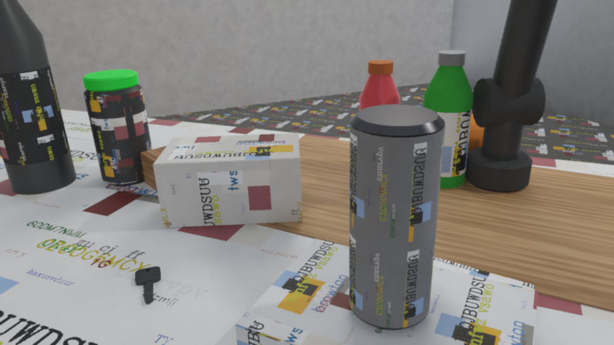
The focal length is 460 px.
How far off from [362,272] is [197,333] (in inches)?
5.53

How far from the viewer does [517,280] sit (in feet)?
1.21

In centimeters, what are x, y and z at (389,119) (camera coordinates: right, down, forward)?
(4.5, -2.9, 25.4)

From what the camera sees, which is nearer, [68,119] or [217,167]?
[217,167]

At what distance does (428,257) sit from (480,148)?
34.3cm

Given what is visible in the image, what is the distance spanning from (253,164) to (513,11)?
30.1 cm

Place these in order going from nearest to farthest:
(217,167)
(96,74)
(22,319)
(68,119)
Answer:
(22,319) < (217,167) < (96,74) < (68,119)

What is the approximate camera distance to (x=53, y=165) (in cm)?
58.1

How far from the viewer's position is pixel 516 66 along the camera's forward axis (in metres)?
0.48

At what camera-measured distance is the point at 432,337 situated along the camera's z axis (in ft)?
0.94

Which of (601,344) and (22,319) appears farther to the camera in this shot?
(22,319)

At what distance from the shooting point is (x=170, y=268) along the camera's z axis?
1.377 ft

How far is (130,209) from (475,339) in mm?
398

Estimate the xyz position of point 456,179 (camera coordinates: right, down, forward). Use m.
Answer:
(0.177, 0.009, 0.552)

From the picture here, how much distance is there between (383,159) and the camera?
247 mm

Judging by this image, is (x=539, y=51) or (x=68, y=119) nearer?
(x=539, y=51)

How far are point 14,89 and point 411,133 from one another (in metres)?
0.49

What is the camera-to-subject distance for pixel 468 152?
593 mm

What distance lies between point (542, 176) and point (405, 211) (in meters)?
0.40

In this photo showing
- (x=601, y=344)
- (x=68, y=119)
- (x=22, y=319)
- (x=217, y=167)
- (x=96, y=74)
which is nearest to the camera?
(x=601, y=344)

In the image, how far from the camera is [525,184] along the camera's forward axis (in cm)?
54.0

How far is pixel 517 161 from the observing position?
535 mm

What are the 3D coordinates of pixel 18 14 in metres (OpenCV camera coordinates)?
(-0.327, -0.179, 0.526)
